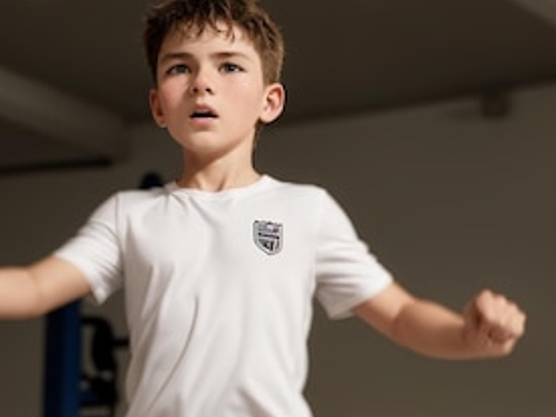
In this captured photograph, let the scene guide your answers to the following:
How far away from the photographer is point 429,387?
51.8 ft

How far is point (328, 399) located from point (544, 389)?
188 cm

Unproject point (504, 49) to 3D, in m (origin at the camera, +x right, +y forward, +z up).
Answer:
(1.60, 15.16, 1.12)

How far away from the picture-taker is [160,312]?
322 centimetres

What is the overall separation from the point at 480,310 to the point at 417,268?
42.6 ft

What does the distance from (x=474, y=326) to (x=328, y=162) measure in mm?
13711

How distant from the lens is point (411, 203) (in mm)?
16179

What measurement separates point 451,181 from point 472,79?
2.54 feet

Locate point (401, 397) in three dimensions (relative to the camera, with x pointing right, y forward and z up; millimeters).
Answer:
(915, 15919, -1404)

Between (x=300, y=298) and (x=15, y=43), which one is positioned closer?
(x=300, y=298)

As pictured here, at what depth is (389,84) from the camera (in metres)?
16.1

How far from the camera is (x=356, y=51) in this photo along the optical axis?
1534 centimetres

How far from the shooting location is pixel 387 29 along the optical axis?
48.5ft

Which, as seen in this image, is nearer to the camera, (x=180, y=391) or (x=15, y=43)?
(x=180, y=391)

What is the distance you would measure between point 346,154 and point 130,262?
44.1 ft

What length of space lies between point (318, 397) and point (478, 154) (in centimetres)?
224

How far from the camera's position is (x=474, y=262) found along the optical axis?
15707 mm

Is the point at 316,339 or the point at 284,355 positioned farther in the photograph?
the point at 316,339

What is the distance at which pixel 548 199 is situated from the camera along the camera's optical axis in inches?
606

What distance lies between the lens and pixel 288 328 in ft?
10.6

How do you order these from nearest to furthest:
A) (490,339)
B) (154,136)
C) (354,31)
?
1. (490,339)
2. (354,31)
3. (154,136)

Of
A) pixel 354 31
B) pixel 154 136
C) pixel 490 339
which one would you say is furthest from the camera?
pixel 154 136

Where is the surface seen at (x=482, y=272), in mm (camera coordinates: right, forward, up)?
(1490, 15633, -464)
